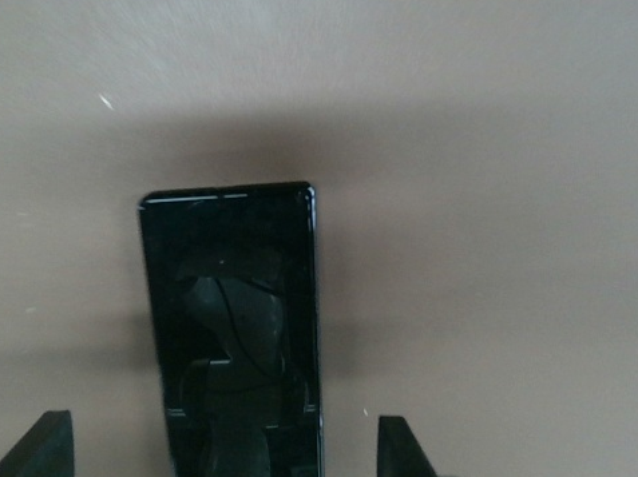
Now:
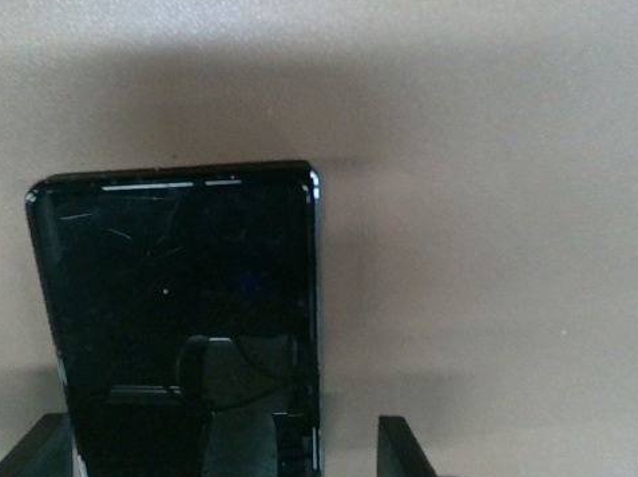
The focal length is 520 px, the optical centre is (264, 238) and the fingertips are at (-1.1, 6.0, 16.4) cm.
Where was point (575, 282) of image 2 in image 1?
[505, 258]
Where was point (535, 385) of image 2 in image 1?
[478, 330]
